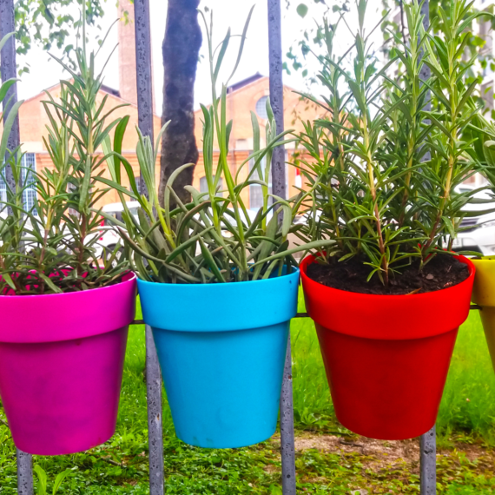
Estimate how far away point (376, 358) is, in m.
0.52
